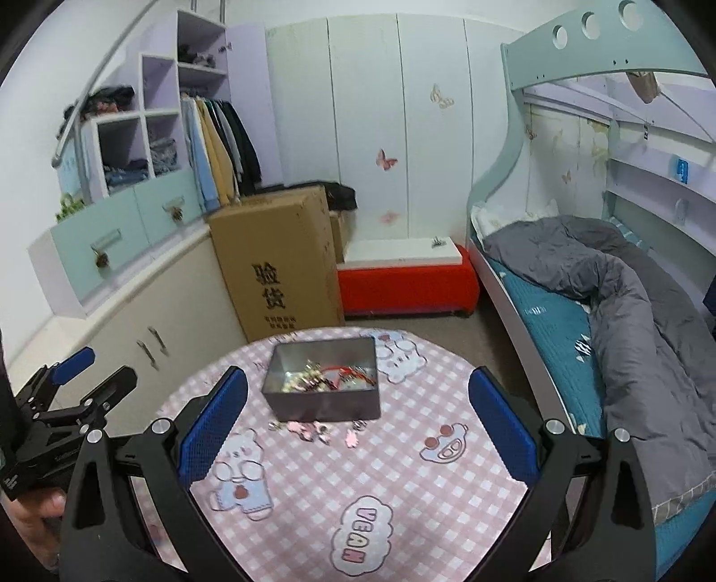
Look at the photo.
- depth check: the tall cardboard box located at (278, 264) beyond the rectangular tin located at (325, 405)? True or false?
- True.
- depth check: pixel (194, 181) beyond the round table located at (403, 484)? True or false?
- True.
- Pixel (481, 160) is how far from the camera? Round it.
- ~137 cm.
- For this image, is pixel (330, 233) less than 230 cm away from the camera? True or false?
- True.
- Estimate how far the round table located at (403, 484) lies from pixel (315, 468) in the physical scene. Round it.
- ~10 cm.
